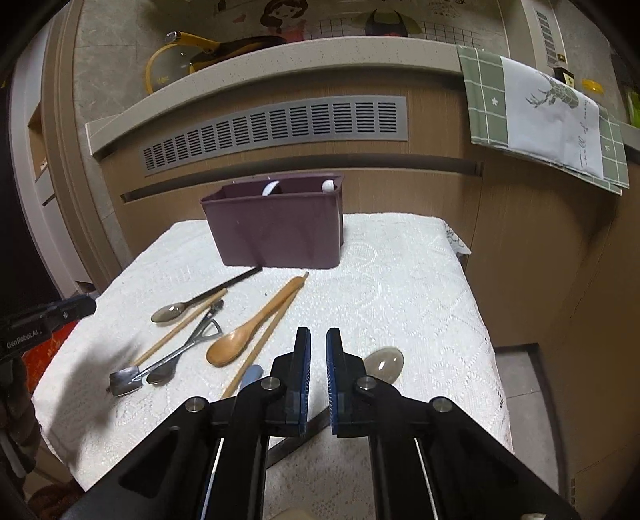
Operator: Check whether the distance from the camera to the spot at <351, 129> is below 50 cm.
A. Yes
B. No
Robot: A.
Operator: From the viewpoint of this shot, is the spot at <375, 423> under 9 cm away?
A. Yes
B. No
Robot: A.
Operator: How far from the spot at <509, 144> is the spot at <332, 138>?
A. 7.0 cm
B. 18.9 cm
C. 31.1 cm
D. 11.5 cm
Robot: C.
Operator: Tell me the distance from the viewpoint to the spot at <121, 255>.
A. 125.0 cm
B. 58.8 cm
C. 265.8 cm
Robot: B.
Operator: Does the spot at <370, 349> lie beyond 43 cm of the camera?
A. No
B. Yes
Robot: A.
Operator: What's the camera depth reading for the spot at <255, 88>?
A. 7.7 cm
B. 33.7 cm
C. 16.1 cm
Robot: B.
